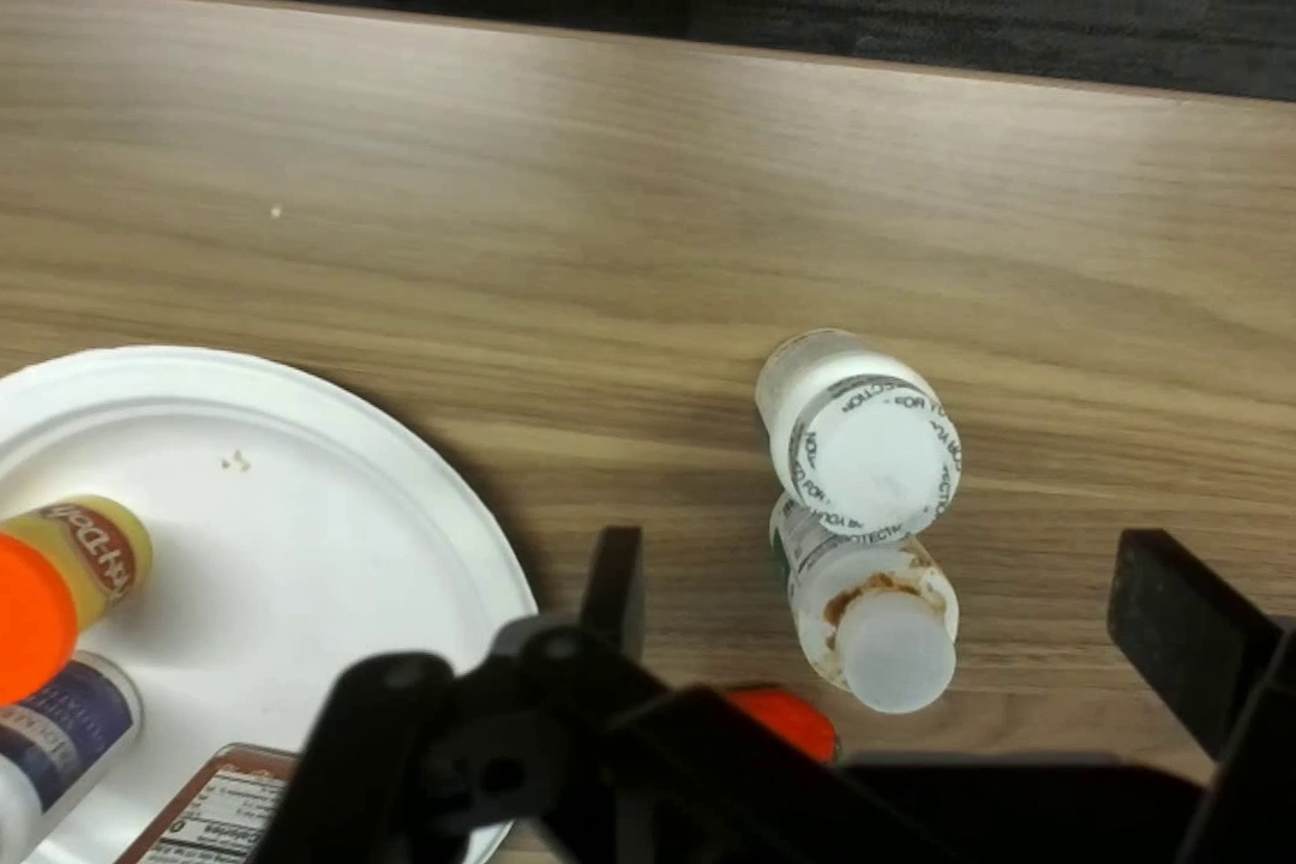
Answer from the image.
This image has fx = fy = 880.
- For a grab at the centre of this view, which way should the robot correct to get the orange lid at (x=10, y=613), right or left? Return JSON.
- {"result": "left"}
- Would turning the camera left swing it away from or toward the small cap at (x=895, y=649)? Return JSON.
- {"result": "away from"}
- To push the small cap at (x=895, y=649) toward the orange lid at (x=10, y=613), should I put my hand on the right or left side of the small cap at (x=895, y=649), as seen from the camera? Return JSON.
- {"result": "right"}
